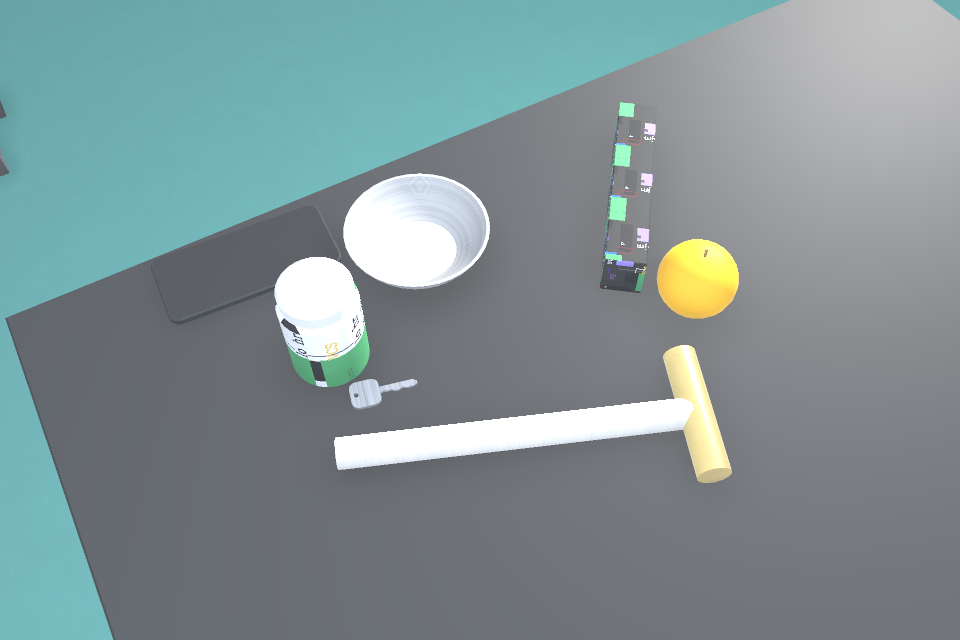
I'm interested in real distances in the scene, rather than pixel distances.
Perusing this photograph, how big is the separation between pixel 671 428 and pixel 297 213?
0.393 meters

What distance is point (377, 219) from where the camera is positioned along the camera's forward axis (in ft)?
2.755

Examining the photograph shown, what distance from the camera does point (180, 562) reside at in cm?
67.4

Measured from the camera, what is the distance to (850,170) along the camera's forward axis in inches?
35.13

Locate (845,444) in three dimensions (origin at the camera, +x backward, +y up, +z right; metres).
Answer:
(-0.727, -0.099, 0.290)

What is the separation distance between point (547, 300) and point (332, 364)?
0.201 m

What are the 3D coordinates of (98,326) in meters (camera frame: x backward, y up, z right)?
(-0.791, -0.006, -0.330)

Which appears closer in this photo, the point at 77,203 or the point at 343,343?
the point at 343,343

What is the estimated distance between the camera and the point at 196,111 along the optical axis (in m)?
2.201

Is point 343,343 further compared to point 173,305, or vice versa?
point 173,305

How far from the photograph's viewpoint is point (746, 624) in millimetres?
648

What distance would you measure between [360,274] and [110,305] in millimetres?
220

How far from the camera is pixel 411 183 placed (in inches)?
33.23

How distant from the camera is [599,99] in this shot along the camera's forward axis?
949 mm

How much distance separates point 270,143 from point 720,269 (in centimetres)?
159.5

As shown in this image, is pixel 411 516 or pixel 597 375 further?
pixel 597 375

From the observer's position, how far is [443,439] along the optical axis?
70.3 cm
